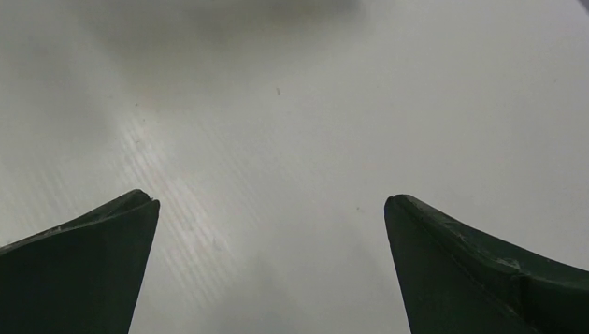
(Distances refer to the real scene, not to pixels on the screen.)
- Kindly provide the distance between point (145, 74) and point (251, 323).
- 0.180 m
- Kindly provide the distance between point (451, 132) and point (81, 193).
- 0.289 m
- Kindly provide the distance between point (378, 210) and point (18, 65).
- 0.265 m
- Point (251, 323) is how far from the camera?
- 0.252 m
